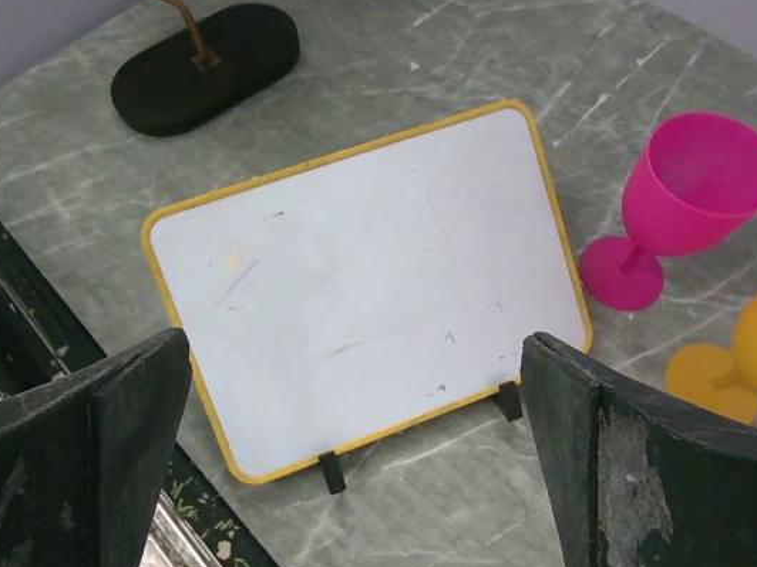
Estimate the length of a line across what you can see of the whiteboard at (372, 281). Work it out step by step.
Physical size ≈ 20.8 cm
Opposite edges: (329, 156), (420, 419)
Apparent size = √((420 - 329)² + (419 - 156)²) = 278 px
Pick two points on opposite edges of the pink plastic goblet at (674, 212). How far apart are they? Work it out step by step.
Physical size ≈ 7.2 cm
Opposite edges: (635, 167), (705, 247)
Apparent size = √((705 - 635)² + (247 - 167)²) = 106 px
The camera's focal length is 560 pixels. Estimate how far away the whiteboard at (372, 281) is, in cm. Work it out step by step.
Depth = focal length × physical size / apparent size = 560 × 20.8 / 278 = 41.9 cm
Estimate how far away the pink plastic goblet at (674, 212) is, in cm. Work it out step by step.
Depth = focal length × physical size / apparent size = 560 × 7.2 / 106 = 38.0 cm
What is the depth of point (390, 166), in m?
0.407
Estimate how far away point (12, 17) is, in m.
0.631
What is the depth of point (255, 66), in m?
0.606
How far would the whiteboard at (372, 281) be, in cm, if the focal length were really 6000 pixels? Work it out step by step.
Depth = focal length × physical size / apparent size = 6000 × 20.8 / 278 = 448.9 cm
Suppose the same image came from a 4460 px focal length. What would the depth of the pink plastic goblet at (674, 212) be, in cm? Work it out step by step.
Depth = focal length × physical size / apparent size = 4460 × 7.2 / 106 = 302.9 cm
